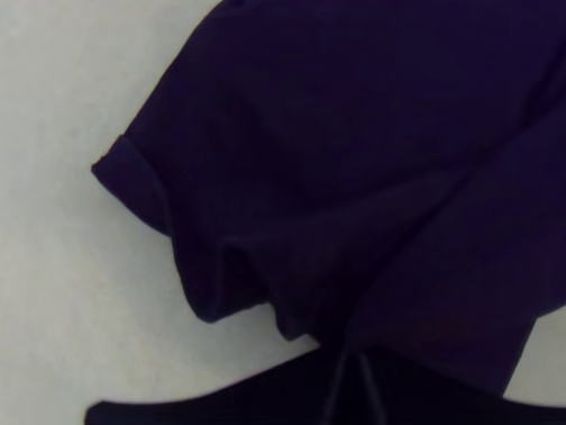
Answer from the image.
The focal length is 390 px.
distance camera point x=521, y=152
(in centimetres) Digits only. 14.4
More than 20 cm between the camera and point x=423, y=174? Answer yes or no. no
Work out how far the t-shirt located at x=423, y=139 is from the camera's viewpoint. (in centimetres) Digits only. 15.1
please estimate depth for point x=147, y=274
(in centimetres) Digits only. 16.3
